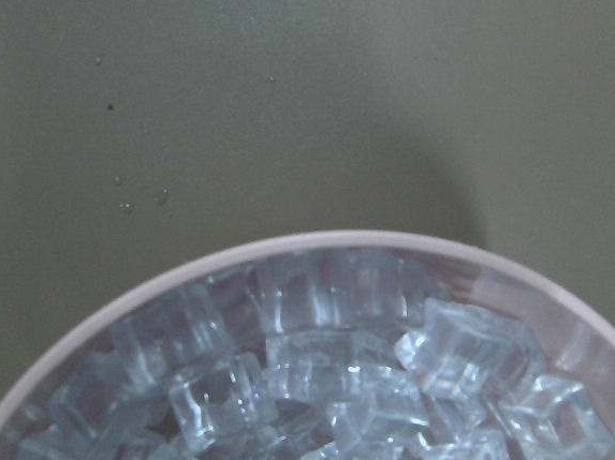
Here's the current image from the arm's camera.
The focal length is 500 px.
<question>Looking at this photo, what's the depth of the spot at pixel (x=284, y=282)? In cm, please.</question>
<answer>14.2 cm</answer>
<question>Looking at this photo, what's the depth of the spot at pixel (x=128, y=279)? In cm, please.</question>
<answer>20.7 cm</answer>
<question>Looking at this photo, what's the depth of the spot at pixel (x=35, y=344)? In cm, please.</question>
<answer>20.6 cm</answer>
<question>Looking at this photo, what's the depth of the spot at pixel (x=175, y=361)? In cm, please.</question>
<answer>14.6 cm</answer>
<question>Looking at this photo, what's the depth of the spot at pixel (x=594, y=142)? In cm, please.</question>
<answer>22.3 cm</answer>
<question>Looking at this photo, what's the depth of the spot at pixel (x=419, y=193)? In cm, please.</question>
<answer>21.7 cm</answer>
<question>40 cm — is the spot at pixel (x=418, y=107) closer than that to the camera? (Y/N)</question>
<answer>Y</answer>
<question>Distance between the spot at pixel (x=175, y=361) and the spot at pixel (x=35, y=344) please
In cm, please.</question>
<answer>9.6 cm</answer>
